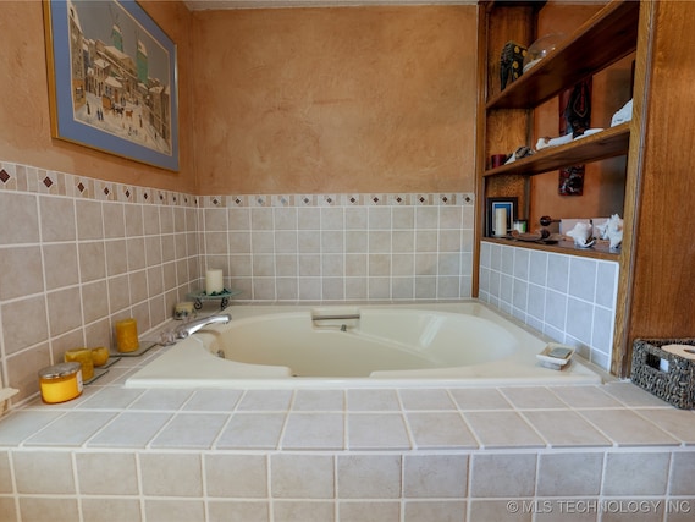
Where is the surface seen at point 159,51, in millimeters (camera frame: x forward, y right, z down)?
(1416, -814, -900)

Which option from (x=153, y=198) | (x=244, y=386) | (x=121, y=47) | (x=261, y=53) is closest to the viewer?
(x=244, y=386)

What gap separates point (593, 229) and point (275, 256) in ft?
4.57

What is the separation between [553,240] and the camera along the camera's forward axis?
134cm

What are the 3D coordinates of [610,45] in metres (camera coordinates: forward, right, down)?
(1.11, 0.85, -0.70)

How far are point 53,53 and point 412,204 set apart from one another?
1486mm

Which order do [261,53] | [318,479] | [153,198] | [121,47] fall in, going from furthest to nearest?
1. [261,53]
2. [153,198]
3. [121,47]
4. [318,479]

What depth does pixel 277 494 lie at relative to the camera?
64 cm

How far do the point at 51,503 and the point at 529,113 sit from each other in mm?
2263

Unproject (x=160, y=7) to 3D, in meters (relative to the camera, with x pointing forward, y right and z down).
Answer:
(1.44, -0.82, -1.11)

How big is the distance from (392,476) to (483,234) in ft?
4.70

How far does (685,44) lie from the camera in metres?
0.82

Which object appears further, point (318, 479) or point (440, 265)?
point (440, 265)

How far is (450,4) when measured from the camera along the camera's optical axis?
1.70 meters

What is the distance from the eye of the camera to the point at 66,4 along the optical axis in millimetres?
929

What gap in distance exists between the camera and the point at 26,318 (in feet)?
2.66

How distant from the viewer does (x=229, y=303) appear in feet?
5.89

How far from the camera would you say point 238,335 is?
4.84 feet

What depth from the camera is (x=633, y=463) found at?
25.8 inches

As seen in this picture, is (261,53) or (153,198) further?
(261,53)

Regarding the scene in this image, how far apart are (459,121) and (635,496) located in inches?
64.2

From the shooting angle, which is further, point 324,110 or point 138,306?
point 324,110

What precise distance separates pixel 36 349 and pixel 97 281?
0.89 feet
